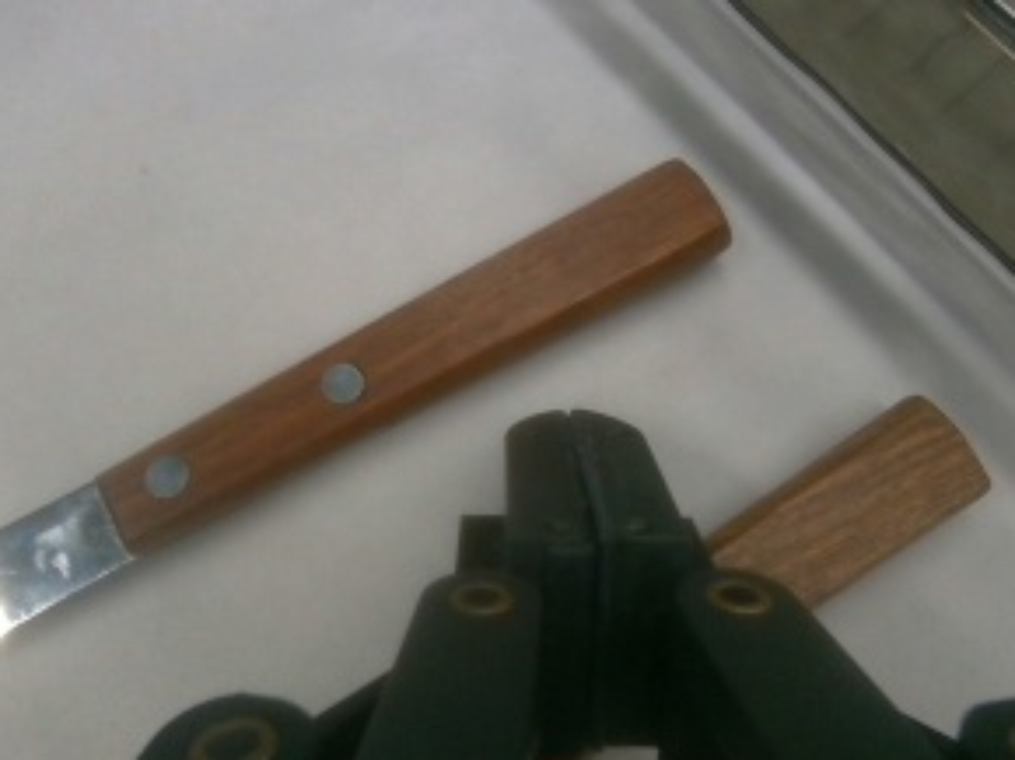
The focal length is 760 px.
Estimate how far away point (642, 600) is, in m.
0.07
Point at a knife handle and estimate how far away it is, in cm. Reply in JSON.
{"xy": [645, 232], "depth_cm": 11.2}
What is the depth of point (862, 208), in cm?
12.3
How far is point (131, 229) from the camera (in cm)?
12.4
